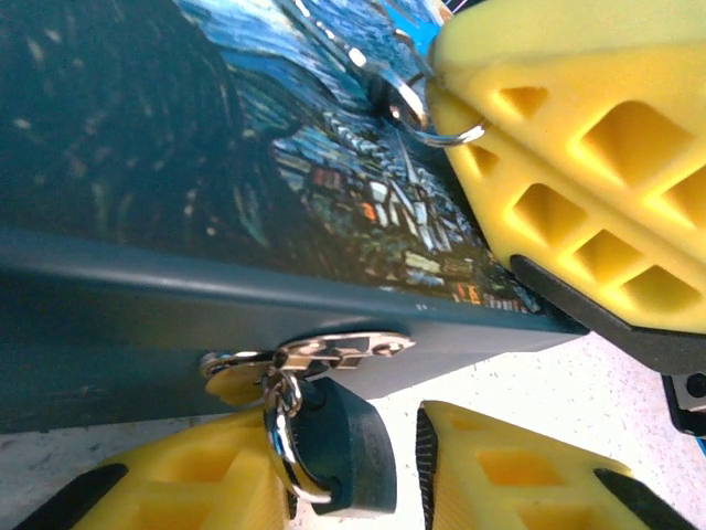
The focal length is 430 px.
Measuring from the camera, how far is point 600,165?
60 mm

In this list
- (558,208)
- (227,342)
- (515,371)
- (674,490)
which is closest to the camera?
(227,342)

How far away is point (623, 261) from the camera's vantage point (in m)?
0.072

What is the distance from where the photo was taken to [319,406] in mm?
73

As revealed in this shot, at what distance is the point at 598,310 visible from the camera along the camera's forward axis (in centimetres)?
7.9

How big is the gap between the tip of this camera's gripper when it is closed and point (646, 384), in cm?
42.0

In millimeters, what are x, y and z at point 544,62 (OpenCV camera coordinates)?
(25, -26, 55)

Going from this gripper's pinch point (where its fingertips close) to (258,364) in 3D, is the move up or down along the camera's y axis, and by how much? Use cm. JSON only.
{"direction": "up", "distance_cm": 2.0}

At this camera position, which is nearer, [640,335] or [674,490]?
[640,335]

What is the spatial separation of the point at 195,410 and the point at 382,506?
1.79 inches

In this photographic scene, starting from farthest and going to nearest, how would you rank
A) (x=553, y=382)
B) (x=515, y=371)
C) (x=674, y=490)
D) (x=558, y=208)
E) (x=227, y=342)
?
(x=674, y=490), (x=553, y=382), (x=515, y=371), (x=558, y=208), (x=227, y=342)

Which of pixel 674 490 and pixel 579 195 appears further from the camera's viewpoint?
pixel 674 490

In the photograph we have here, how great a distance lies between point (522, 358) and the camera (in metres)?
0.243

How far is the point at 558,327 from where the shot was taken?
8.6 cm

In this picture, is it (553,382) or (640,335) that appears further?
(553,382)

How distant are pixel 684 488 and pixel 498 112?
1.361 feet

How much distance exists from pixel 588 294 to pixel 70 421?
100mm

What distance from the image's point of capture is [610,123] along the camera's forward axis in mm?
63

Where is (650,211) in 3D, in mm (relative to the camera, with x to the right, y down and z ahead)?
(42, -8, 60)

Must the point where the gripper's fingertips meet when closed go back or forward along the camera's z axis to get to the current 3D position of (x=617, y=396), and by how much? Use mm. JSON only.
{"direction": "forward", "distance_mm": 232}

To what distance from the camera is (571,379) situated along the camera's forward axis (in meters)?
0.280

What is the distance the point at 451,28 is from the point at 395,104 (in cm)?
1.4

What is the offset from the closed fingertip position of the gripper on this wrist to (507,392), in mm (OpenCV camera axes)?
(77, 30, 122)

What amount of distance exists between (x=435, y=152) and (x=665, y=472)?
14.74 inches

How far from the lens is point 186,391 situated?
0.262 ft

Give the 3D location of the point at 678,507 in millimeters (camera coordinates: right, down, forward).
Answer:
(236, 176, 309)
